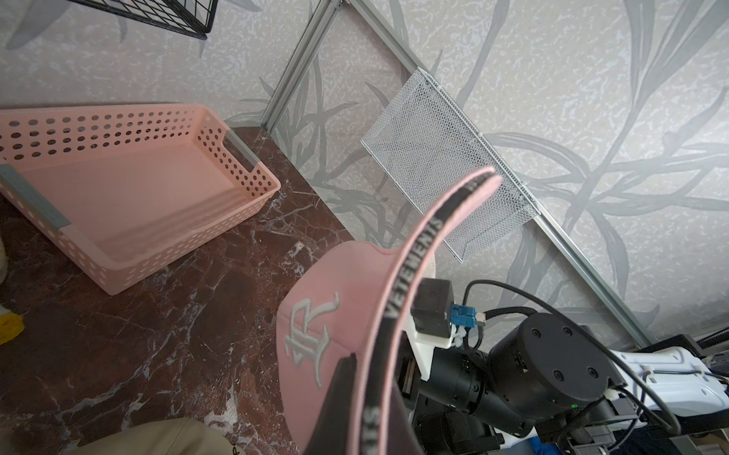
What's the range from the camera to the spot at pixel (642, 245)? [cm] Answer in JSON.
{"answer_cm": 52.4}
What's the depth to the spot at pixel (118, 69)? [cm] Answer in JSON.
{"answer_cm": 40.9}
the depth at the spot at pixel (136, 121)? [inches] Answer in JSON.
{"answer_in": 15.7}
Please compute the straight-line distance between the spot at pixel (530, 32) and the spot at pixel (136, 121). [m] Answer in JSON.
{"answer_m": 0.714}
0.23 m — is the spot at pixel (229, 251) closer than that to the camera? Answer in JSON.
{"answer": false}
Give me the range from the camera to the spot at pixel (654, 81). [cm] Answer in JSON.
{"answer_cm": 45.0}
